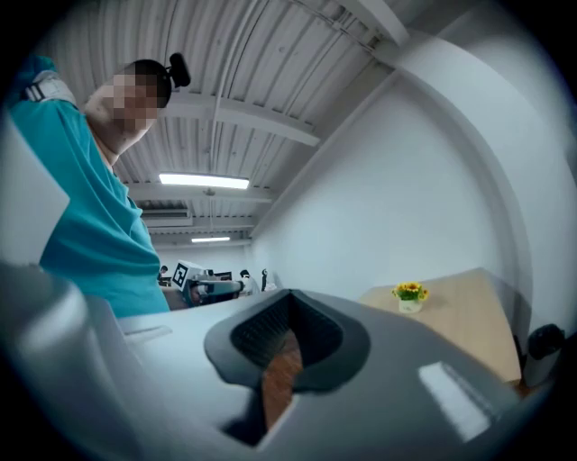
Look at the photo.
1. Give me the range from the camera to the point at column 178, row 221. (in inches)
Roughly 113 in from the viewpoint.
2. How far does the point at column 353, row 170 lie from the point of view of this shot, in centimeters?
Maybe 133 cm.
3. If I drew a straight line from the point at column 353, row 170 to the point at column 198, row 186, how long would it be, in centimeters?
Somewhere around 264 cm.
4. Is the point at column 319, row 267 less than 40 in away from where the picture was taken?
No
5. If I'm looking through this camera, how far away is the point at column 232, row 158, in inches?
It's roughly 75 in from the lens.
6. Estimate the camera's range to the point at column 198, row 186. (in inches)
The camera is 90 in from the point at column 198, row 186.
